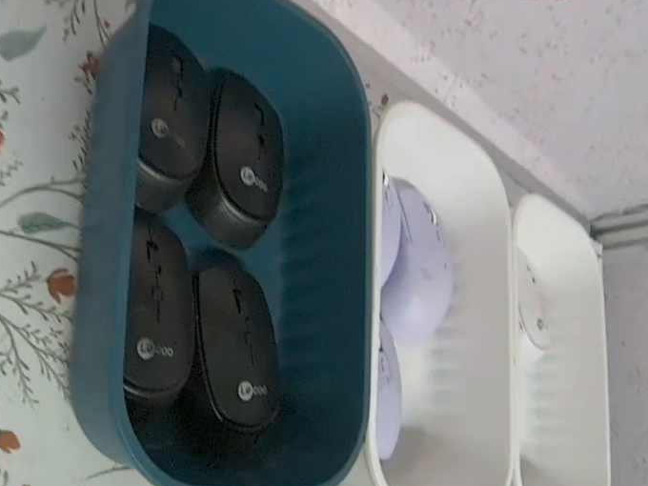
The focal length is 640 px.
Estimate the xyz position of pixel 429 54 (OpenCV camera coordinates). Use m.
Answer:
(0.084, -0.152, 0.602)

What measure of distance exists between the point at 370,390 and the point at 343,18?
0.996ft

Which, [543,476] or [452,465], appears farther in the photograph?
[543,476]

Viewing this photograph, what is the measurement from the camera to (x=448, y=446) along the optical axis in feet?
1.600

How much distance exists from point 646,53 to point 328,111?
329 millimetres

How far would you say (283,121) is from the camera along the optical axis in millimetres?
417

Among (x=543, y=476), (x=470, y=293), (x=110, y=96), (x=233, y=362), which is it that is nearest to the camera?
(x=110, y=96)

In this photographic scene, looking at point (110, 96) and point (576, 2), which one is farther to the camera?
point (576, 2)

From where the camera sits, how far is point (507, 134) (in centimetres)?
70.6

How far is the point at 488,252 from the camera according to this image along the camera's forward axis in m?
0.519

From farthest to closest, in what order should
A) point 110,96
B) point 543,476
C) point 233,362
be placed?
point 543,476
point 233,362
point 110,96

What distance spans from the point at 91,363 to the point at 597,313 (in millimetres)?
510

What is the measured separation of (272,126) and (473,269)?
0.673 feet

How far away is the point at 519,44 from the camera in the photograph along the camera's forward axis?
58.9 centimetres

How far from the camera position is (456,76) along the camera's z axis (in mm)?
631

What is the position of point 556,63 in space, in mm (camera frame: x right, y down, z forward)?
(191, -142, 612)

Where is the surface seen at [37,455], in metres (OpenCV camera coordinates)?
(-0.134, 0.093, 0.272)

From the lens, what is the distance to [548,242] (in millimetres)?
630

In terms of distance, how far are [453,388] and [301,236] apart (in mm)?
181

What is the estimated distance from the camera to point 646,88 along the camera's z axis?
25.33 inches

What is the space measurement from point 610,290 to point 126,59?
2.441ft

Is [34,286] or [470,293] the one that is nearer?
[34,286]

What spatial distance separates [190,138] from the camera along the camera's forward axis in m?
0.341
